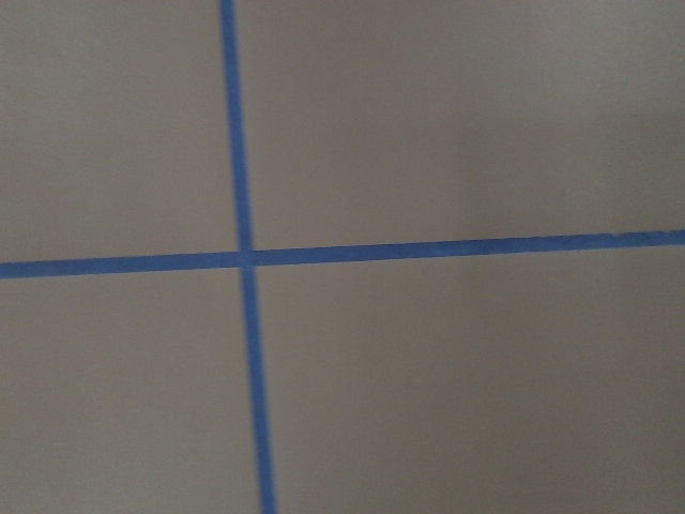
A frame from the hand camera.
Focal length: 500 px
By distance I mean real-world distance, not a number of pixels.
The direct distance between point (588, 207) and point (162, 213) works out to 0.276 m.
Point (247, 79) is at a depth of 0.332 m.
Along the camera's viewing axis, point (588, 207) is 0.328 m out.
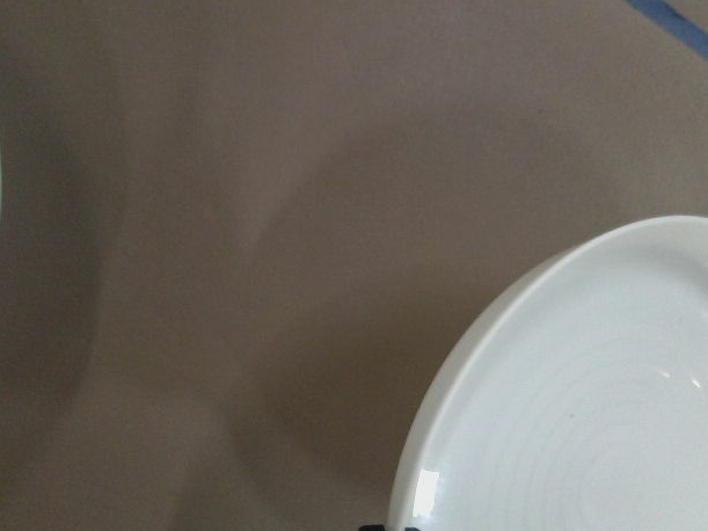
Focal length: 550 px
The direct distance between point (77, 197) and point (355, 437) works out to 0.123 m.
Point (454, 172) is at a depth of 0.202 m.
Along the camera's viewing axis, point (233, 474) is 0.183 m out.
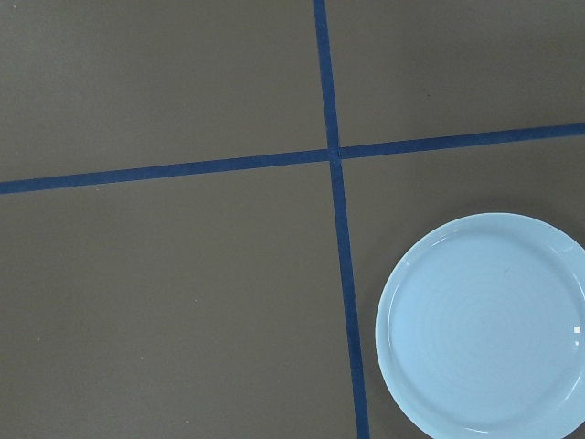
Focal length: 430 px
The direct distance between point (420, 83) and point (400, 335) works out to 0.208 m.
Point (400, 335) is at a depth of 0.351 m.
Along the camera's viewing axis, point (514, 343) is 0.348 m out.
